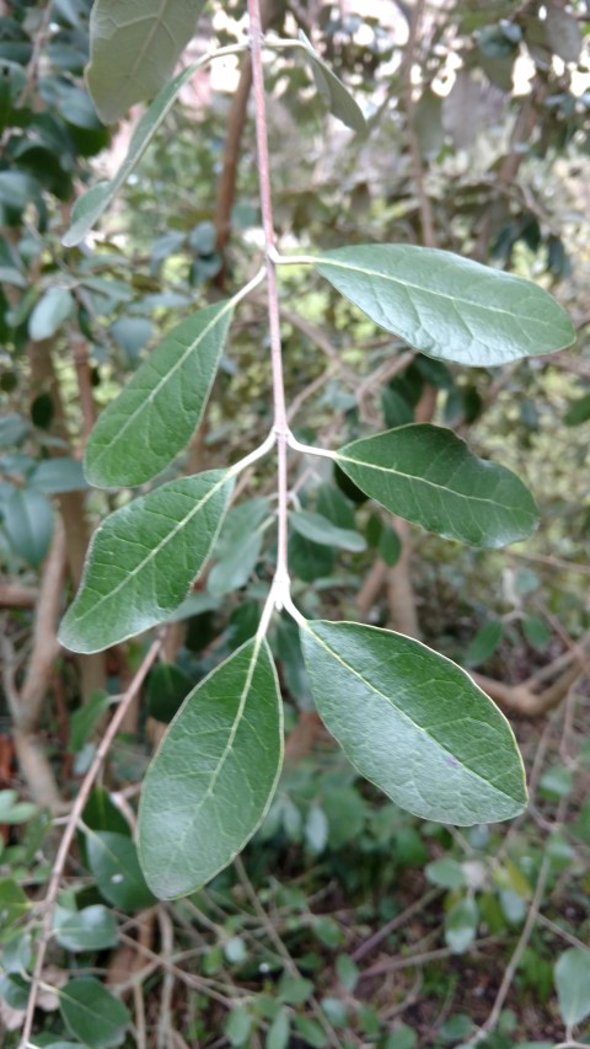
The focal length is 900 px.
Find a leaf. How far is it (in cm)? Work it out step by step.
Location: (213, 774)
Edge pixels: (164, 897), (264, 641)
Size in the image = √((264 - 164)² + (897 - 641)²) = 275 px
Physical size ≈ 5.8 cm
Depth = focal length · physical size / size in the image = 900 · 5.8 / 275 = 19.0 cm
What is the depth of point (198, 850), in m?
0.184
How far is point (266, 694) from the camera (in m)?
0.199
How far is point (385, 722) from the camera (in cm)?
18.7
